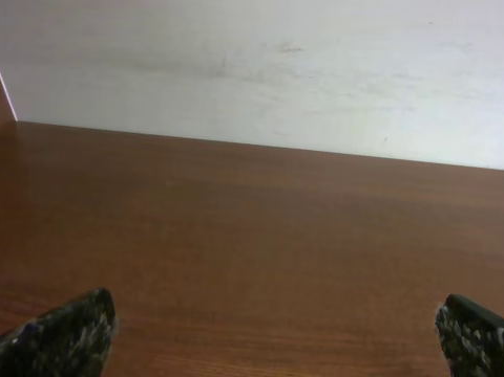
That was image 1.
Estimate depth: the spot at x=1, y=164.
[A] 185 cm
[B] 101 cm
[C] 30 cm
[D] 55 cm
[D] 55 cm
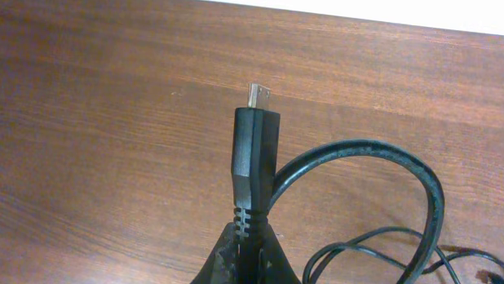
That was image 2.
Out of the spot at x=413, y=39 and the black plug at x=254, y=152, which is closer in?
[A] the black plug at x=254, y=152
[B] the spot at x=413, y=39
[A] the black plug at x=254, y=152
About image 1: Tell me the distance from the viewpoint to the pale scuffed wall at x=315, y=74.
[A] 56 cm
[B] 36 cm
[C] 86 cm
[A] 56 cm
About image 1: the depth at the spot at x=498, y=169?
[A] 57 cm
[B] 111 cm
[A] 57 cm
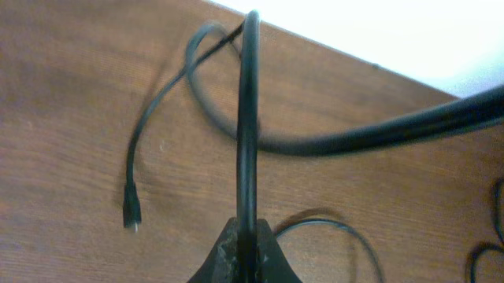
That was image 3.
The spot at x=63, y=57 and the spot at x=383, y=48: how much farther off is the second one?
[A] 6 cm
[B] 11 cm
[B] 11 cm
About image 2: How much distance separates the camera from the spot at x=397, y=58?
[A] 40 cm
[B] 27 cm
[A] 40 cm
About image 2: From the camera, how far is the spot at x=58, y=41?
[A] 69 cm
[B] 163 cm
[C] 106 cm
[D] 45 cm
[D] 45 cm
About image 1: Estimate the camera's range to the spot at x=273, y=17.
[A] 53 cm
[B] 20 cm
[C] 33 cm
[A] 53 cm
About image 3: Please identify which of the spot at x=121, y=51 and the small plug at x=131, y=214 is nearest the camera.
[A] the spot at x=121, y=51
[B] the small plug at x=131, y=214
[B] the small plug at x=131, y=214
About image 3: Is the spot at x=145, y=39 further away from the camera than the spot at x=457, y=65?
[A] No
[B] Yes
[A] No
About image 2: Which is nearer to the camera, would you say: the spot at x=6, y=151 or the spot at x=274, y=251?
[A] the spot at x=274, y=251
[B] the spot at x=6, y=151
[A] the spot at x=274, y=251
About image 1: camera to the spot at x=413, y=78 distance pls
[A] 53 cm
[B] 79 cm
[A] 53 cm
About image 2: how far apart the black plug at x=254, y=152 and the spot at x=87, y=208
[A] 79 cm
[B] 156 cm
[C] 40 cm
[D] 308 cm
[C] 40 cm
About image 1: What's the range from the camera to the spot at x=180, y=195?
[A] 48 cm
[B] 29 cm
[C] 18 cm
[A] 48 cm
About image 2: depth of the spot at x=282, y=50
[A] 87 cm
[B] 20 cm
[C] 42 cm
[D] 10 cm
[C] 42 cm
